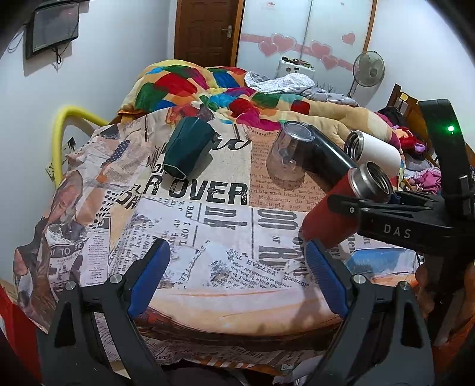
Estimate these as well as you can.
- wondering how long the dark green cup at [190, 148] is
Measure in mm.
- 101 mm.
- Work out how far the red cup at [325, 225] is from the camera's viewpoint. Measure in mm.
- 183 mm.
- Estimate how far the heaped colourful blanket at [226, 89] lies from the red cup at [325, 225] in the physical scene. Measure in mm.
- 844 mm.
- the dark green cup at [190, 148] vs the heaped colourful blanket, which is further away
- The heaped colourful blanket.
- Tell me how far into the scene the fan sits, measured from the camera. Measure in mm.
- 1129 mm.
